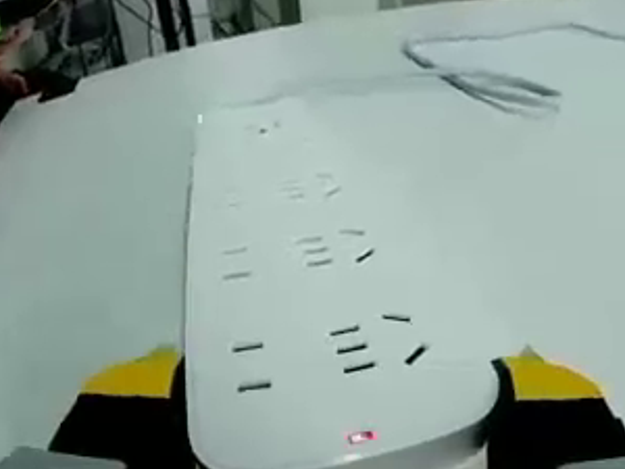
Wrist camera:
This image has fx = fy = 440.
Operator: Work out how far the spot at pixel (288, 344) is from the camera's viewpoint.
[A] 6.8 cm
[B] 10.5 cm
Robot: B
Operator: Nearer to camera: the spot at pixel (292, 269), or the spot at pixel (430, 192)?
[A] the spot at pixel (430, 192)
[B] the spot at pixel (292, 269)
Robot: B
Operator: Estimate the distance from the camera to the spot at pixel (115, 101).
[A] 75.4 cm
[B] 149.3 cm
[C] 38.0 cm
[D] 295.6 cm
Robot: C
Operator: From the camera, how far is the spot at pixel (436, 90)?
[A] 58.3 cm
[B] 33.0 cm
Robot: B
